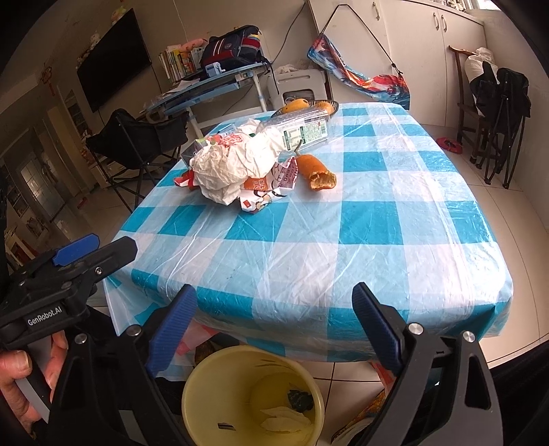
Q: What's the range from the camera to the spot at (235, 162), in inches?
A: About 7.8 inches from the camera.
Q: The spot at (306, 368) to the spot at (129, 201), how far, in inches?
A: Looks like 65.6 inches.
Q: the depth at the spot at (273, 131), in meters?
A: About 0.220 meters.
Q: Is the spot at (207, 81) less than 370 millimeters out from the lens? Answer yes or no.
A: no
